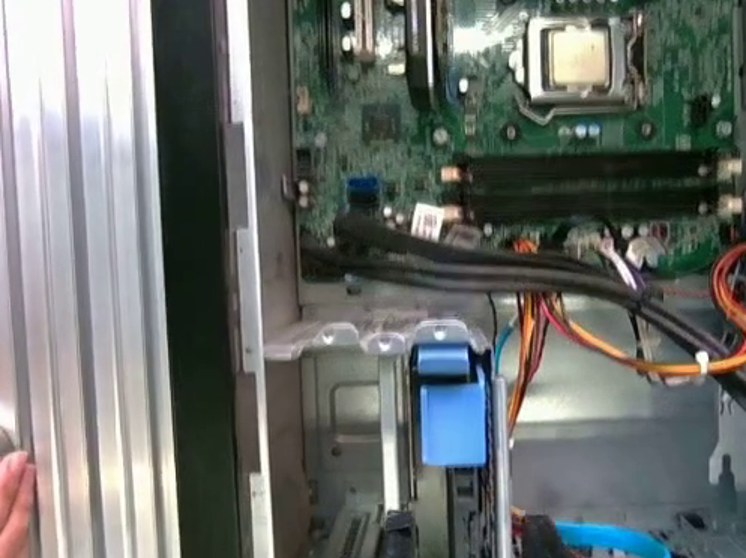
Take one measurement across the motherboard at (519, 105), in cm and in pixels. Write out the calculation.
Real size ≈ 24.4 cm
Endpoints: (293, 105), (734, 105)
Size in pixels = 734 - 293 = 441 px
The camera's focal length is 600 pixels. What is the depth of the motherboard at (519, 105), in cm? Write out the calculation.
Distance = focal length × real size / size in pixels = 600 × 24.4 / 441 = 33.2 cm
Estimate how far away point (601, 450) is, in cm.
35.3
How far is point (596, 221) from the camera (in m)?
0.320
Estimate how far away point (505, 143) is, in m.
0.326
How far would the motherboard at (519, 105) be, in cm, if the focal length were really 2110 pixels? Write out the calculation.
Distance = focal length × real size / size in pixels = 2110 × 24.4 / 441 = 116.7 cm
